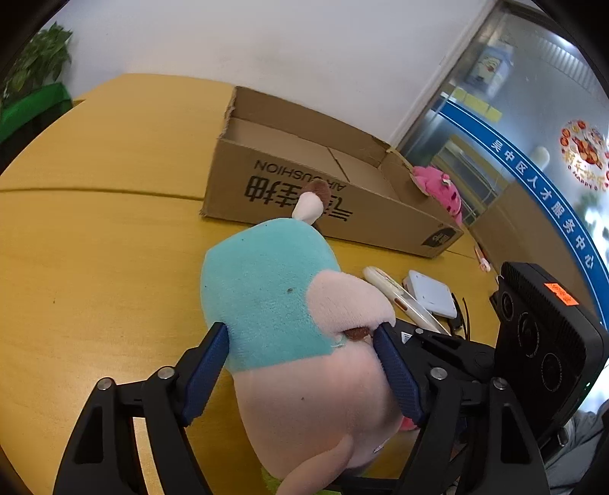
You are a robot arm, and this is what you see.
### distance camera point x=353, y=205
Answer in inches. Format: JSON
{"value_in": 9.7}

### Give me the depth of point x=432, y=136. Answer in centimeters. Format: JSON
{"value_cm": 97.1}

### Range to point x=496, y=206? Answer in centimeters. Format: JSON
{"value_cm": 70.0}

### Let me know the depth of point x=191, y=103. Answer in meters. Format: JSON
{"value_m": 0.413}

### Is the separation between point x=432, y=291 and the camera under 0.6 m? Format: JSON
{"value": true}

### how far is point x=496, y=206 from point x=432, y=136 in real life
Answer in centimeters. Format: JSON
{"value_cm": 52.5}

